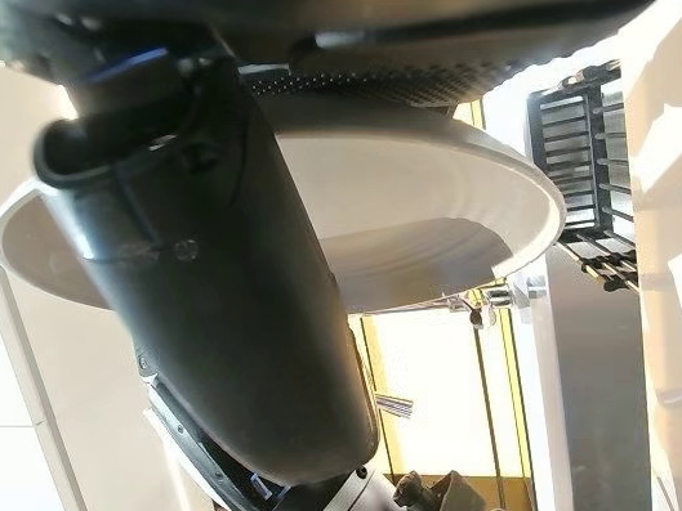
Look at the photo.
- depth to the point at (209,346): 6.5 centimeters.
- farther one between the point at (418,229) and the point at (248,397): The point at (418,229).
- the point at (244,424) depth estimate: 7.6 centimeters.
- the point at (477,146) distance from lens: 10.2 centimeters.
- measured distance the point at (248,397) to the point at (477,146): 8.1 centimeters.
- the point at (246,439) distance to camera: 7.9 centimeters.
- Euclidean distance the point at (351,128) to the point at (418,229): 12.5 centimeters.
